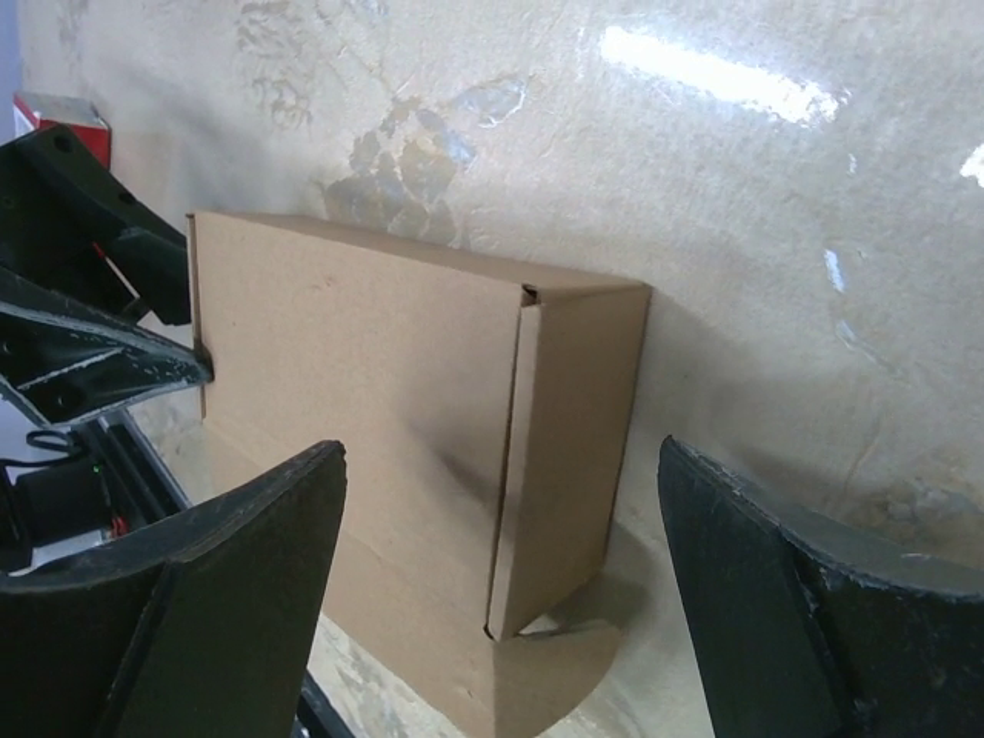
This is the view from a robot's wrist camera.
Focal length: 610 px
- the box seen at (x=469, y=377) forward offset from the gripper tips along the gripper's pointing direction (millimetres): 14
